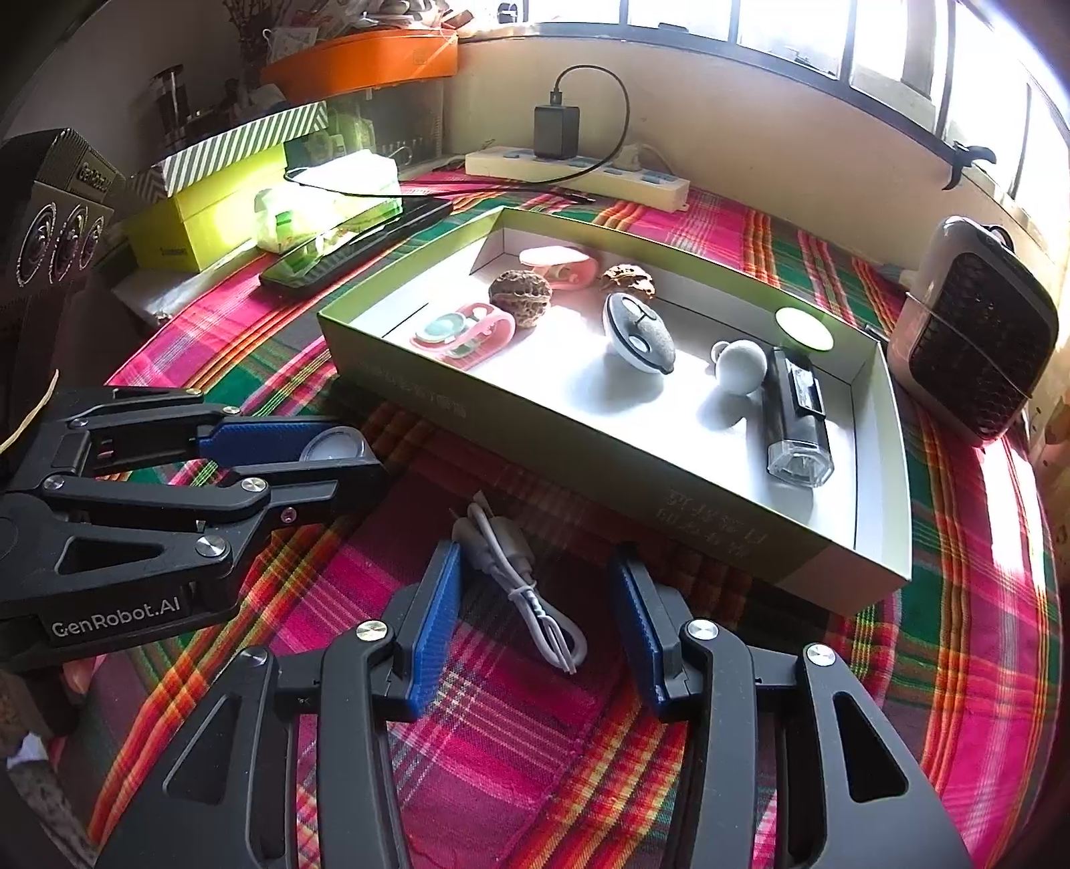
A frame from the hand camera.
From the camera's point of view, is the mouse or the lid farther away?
the mouse
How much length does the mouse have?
4.2 cm
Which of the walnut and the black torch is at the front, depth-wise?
the black torch
